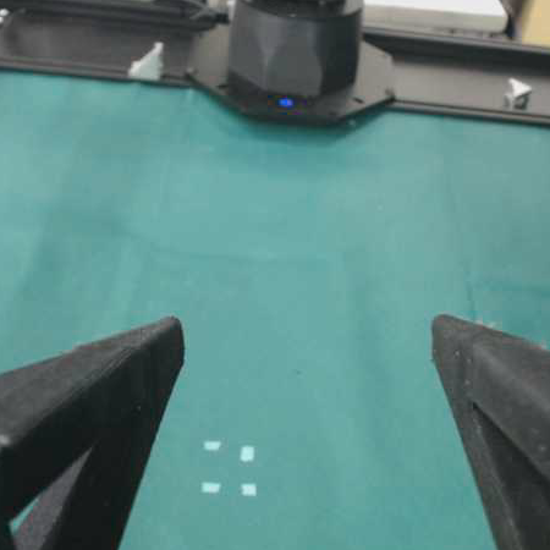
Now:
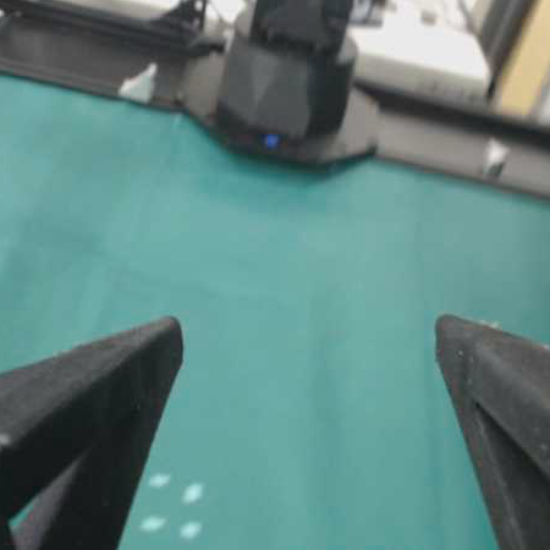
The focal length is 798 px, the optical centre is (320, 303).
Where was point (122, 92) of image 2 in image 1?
[132, 73]
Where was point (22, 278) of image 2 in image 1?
[51, 266]
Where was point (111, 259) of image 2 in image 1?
[138, 238]
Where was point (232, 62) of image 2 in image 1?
[238, 30]
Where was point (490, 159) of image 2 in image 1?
[514, 95]
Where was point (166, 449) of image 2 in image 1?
[211, 417]
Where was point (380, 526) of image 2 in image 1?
[436, 472]
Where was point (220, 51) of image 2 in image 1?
[225, 21]
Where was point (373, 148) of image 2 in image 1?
[391, 98]
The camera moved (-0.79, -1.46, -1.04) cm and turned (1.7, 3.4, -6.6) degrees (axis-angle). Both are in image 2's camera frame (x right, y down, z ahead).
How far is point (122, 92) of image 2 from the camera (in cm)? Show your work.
In image 1: (132, 73)
Lens distortion: small
With the camera's turn undone = (132, 73) rotated by (-1.7, -3.4, 6.6) degrees = (110, 72)
Shift in y = 72 − 92 = -20 px
Pixels from centre = 72 − 303 = -231 px
Depth = (focal length × move down − pixels from centre × move ahead) ÷ shift = (798 × (-1.46) − (-231) × (-1.04)) ÷ (-20) = (-1165.08 − 240.24) ÷ (-20) = -1405.32 ÷ (-20) = 70.3 cm
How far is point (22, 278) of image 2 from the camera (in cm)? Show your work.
In image 1: (51, 266)
Lens distortion: small
With the camera's turn undone = (51, 266) rotated by (-1.7, -3.4, 6.6) degrees = (3, 255)
Shift in y = 255 − 278 = -23 px
Pixels from centre = 255 − 303 = -48 px
Depth = (focal length × move down − pixels from centre × move ahead) ÷ shift = (798 × (-1.46) − (-48) × (-1.04)) ÷ (-23) = (-1165.08 − 49.92) ÷ (-23) = -1215 ÷ (-23) = 52.8 cm
